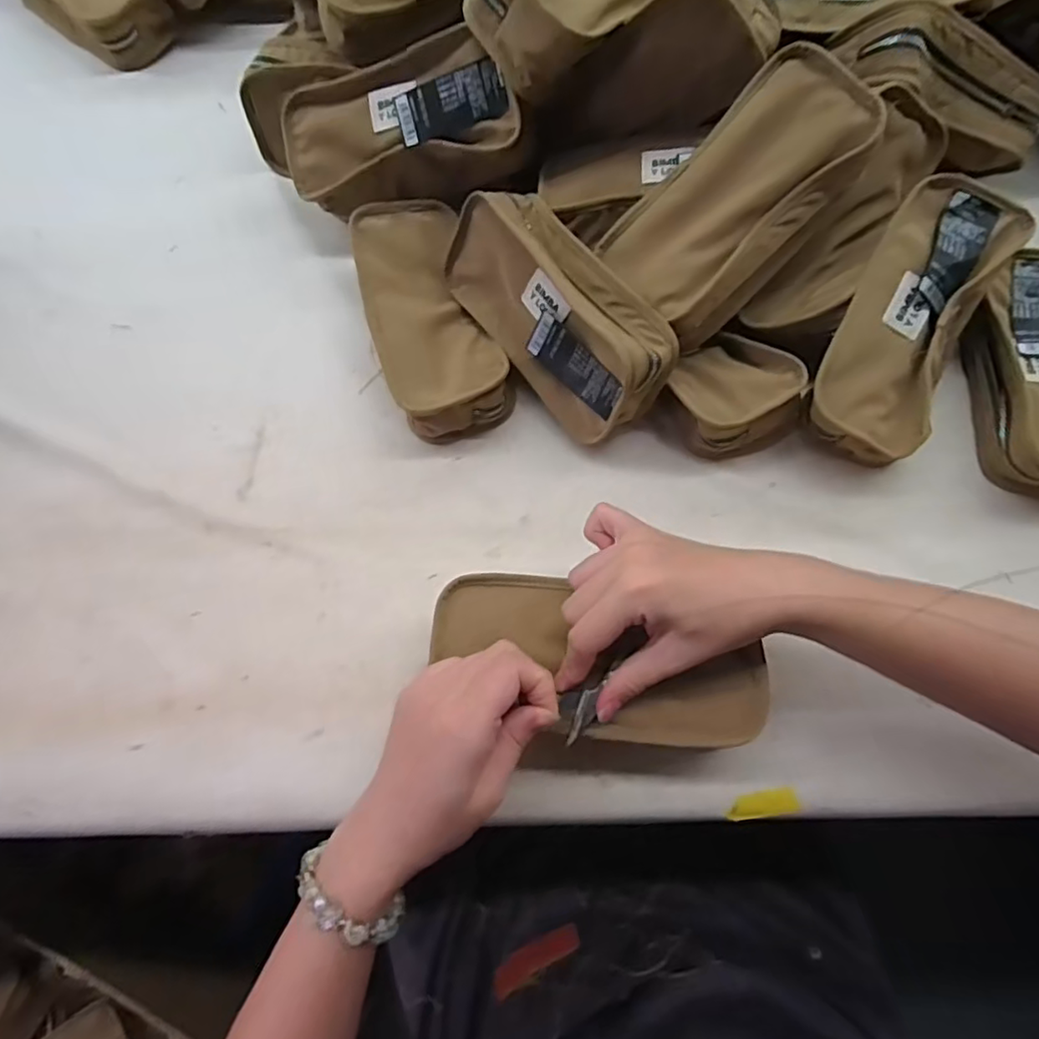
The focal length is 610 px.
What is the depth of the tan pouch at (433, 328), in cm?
47.1
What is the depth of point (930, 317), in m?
0.397
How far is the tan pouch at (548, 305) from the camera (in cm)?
44.1
